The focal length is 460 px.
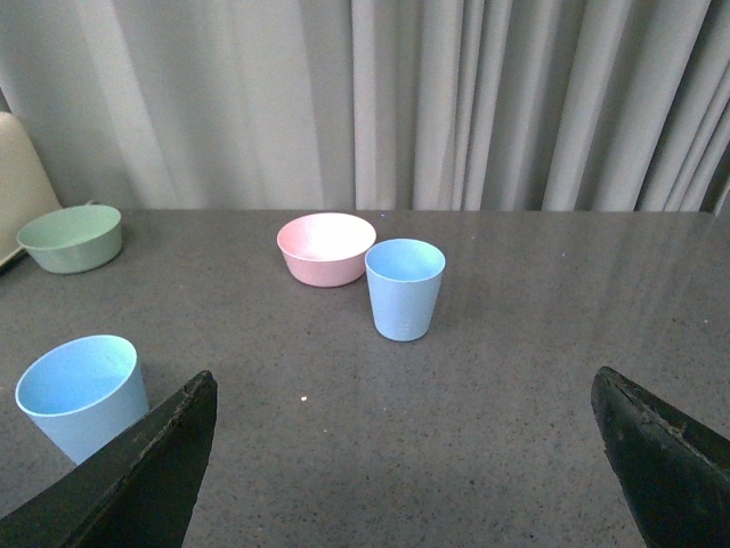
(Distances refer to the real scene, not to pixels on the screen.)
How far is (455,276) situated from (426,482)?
28.3 centimetres

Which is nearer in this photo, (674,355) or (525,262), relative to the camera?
(674,355)

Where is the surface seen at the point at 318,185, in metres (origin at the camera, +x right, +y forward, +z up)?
(-0.073, 0.712, 0.147)

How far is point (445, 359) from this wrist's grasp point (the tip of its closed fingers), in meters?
0.353

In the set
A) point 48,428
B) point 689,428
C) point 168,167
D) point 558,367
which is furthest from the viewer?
point 168,167

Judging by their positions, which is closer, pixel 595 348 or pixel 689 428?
pixel 689 428

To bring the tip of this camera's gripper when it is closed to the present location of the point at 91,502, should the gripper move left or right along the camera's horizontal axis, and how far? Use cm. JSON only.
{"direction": "left", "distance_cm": 4.6}

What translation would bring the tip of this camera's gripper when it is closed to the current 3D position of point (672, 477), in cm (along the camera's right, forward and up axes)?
(4.5, -2.3, -1.1)

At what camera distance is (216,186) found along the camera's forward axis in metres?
0.737

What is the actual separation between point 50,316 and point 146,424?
1.716 ft

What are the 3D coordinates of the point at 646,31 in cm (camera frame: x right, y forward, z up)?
(36.1, 57.8, 31.9)

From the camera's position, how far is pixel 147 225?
0.682m

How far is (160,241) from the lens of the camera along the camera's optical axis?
63.8 centimetres

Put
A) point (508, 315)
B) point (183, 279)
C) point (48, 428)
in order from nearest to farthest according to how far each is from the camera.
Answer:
point (48, 428)
point (508, 315)
point (183, 279)

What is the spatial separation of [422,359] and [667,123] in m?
0.510

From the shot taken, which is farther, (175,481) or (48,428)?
(48,428)

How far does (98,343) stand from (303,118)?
0.428 meters

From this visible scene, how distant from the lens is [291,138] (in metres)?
0.672

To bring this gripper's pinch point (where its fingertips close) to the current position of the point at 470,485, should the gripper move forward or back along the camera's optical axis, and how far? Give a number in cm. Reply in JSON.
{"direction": "forward", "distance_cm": 23.2}

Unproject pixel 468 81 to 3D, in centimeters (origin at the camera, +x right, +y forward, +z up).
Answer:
(13.5, 59.3, 25.9)

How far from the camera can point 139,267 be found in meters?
0.581

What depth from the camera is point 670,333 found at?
474 millimetres

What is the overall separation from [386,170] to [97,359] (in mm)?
468

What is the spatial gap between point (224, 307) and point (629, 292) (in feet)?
1.551

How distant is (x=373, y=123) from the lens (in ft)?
2.077

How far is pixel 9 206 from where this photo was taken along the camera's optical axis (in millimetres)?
605

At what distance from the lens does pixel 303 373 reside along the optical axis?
42.6cm
